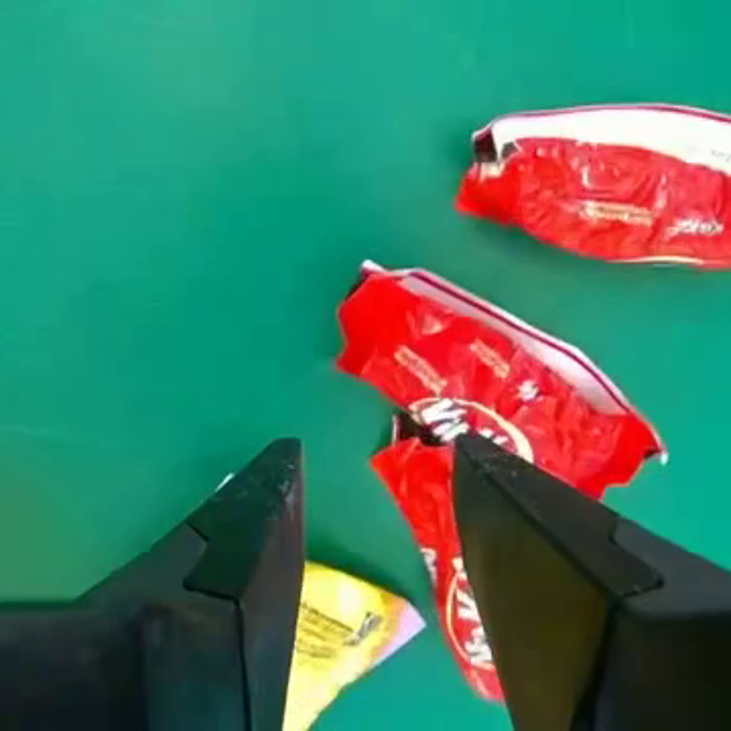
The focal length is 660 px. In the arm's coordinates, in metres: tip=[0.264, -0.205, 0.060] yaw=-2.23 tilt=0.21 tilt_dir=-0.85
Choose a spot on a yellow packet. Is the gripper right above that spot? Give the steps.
Yellow packet: pixel (360, 622)
Where the gripper would land: (342, 396)
Error right in the image ≈ 0.005 m
Error up in the image ≈ -0.060 m
Image right, in the arm's axes = (cos(yaw), sin(yaw)) = (cos(-2.23), sin(-2.23)) = (-0.612, -0.790)
Image up, in the arm's axes = (-sin(yaw), cos(yaw)) = (0.790, -0.612)
Move = error right · image right + error up · image up = 0.005 · (-0.612, -0.790) + (-0.060) · (0.790, -0.612) = (-0.050, 0.033) m
Goal = tip + move = (0.264, -0.205) + (-0.050, 0.033) = (0.214, -0.172) m
Length of the move = √((-0.050)² + 0.033²) = 0.060 m
Lined up (within 0.02 m)? 0.060 ≥ 0.02, so no
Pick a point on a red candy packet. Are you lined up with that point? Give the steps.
Red candy packet: pixel (630, 181)
Where the gripper would land: (342, 396)
Error right in the image ≈ 0.064 m
Error up in the image ≈ 0.052 m
Image right, in the arm's axes = (cos(yaw), sin(yaw)) = (cos(-2.23), sin(-2.23)) = (-0.612, -0.790)
Image up, in the arm's axes = (-sin(yaw), cos(yaw)) = (0.790, -0.612)
Move = error right · image right + error up · image up = 0.064 · (-0.612, -0.790) + 0.052 · (0.790, -0.612) = (0.002, -0.082) m
Goal = tip + move = (0.264, -0.205) + (0.002, -0.082) = (0.266, -0.287) m
Length of the move = √(0.002² + (-0.082)²) = 0.082 m
Lined up (within 0.02 m)? 0.082 ≥ 0.02, so no
